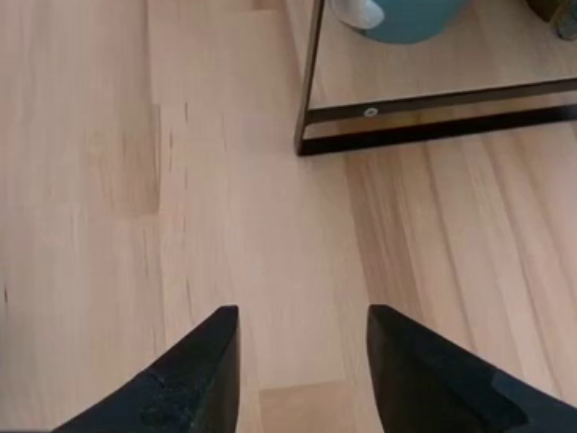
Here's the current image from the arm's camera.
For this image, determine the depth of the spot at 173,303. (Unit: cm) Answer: 27.4 centimeters
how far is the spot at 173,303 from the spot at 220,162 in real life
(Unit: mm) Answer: 89 millimeters
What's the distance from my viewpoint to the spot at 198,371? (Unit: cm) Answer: 7.2 centimeters
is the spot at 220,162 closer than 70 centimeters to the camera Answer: yes
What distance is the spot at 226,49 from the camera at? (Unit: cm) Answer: 33.4 centimeters
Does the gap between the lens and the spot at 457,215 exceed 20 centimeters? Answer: yes
